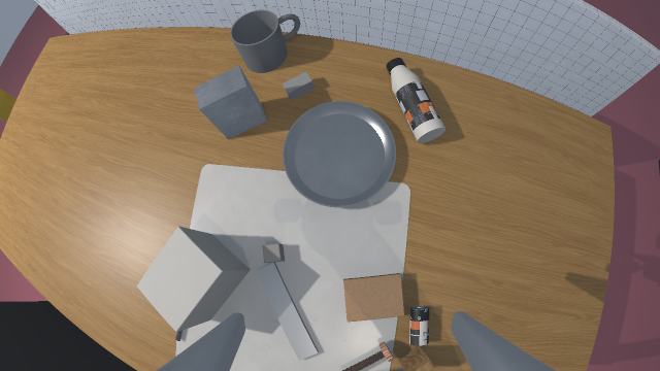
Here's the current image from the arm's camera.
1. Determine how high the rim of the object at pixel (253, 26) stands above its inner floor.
3 in
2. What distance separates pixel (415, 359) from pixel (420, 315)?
2 in
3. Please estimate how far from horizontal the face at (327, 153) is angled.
0°
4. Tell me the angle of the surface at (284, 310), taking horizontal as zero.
0°
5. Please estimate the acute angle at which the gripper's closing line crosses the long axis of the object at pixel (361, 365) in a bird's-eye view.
30°
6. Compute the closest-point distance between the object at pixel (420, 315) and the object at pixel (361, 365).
1 in
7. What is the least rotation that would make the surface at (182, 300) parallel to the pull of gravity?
90°
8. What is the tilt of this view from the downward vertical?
15°
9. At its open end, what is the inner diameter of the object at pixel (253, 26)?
3 in
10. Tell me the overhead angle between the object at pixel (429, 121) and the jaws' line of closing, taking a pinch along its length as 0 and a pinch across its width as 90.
70°
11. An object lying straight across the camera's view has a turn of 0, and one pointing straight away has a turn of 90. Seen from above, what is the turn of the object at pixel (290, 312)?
64°
